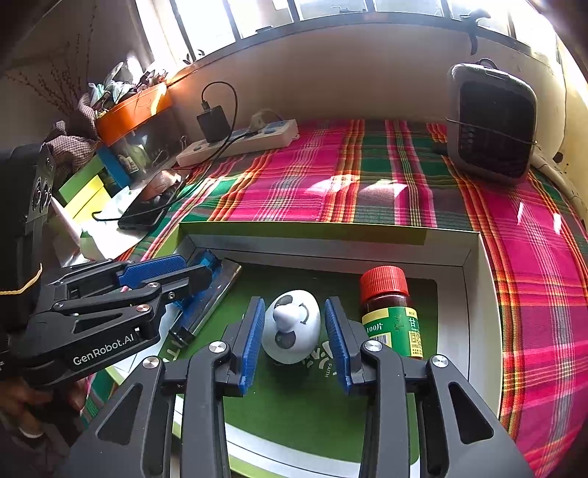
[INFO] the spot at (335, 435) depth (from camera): 9 centimeters
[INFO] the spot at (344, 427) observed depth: 9 centimeters
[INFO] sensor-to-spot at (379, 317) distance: 10 centimeters
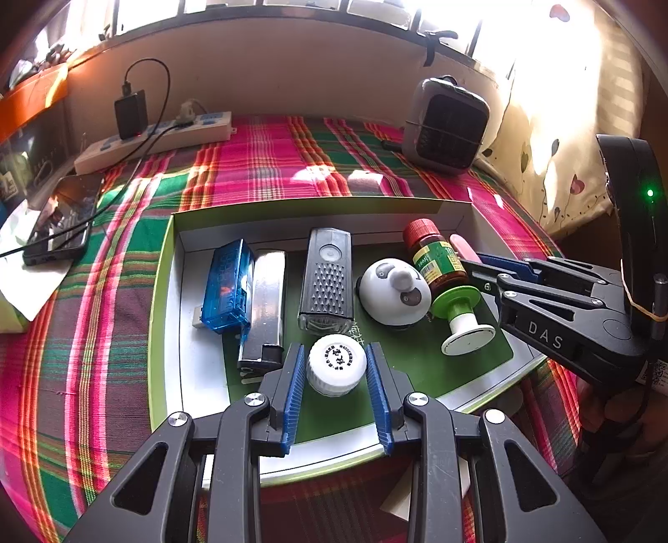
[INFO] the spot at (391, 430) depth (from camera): 7 centimeters
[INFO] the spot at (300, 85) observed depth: 35 centimeters
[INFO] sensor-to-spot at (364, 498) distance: 9 centimeters
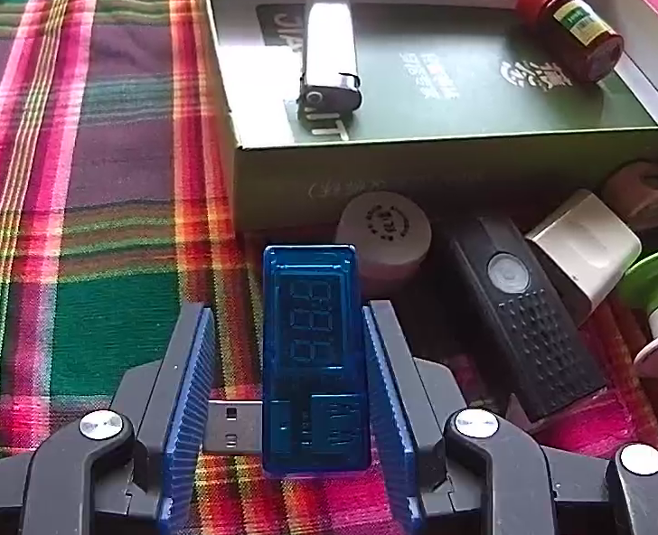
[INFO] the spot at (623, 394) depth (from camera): 16 centimeters
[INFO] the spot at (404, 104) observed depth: 22 centimeters
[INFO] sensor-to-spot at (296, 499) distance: 13 centimeters
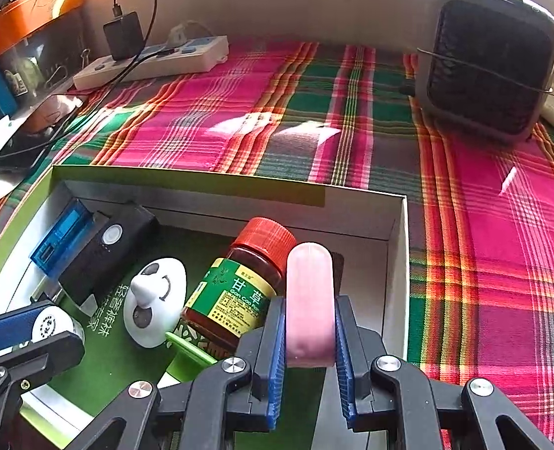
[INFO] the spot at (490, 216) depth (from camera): 17 centimeters
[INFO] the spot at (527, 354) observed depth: 11 centimeters
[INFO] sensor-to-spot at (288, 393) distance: 12 centimeters
